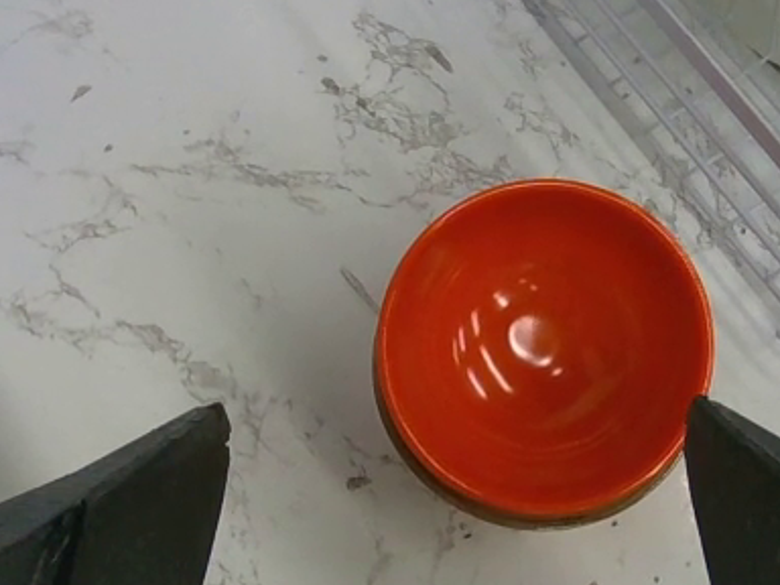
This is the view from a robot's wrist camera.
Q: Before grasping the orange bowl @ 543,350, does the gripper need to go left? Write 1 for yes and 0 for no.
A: 0
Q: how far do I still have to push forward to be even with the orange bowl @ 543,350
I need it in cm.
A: approx. 9.5cm
